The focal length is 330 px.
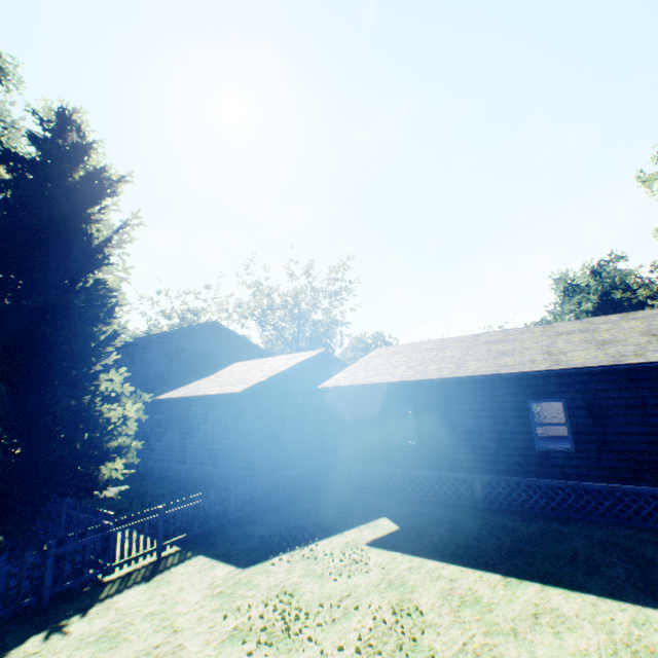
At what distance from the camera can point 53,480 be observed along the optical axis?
434 inches

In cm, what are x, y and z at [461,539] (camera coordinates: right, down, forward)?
(366, 582, 911)

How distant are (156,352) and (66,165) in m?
12.7

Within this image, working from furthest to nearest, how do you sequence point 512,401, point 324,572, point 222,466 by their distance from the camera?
point 222,466 → point 512,401 → point 324,572

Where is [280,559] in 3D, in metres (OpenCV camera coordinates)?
(-1.25, 5.92, 8.45)

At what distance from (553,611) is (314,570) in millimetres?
4921

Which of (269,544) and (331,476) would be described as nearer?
(269,544)

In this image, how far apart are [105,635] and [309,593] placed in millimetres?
3847

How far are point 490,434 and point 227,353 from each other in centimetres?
2033

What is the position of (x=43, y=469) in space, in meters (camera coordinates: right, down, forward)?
(-7.99, 3.93, 9.22)

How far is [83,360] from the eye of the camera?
11305mm

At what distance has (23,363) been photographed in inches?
392

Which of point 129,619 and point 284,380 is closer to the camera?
point 129,619

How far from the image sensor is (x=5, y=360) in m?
10.6

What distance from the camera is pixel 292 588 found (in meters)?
7.24

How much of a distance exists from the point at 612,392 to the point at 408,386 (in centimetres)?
634

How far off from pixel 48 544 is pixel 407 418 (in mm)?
16877

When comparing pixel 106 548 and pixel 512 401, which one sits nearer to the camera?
pixel 106 548

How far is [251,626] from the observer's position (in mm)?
6047

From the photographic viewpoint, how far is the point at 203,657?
5434mm

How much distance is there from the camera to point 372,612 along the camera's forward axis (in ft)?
20.6

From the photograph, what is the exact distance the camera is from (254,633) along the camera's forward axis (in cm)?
591

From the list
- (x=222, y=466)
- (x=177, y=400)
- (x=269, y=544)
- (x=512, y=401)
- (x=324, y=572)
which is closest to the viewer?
(x=324, y=572)
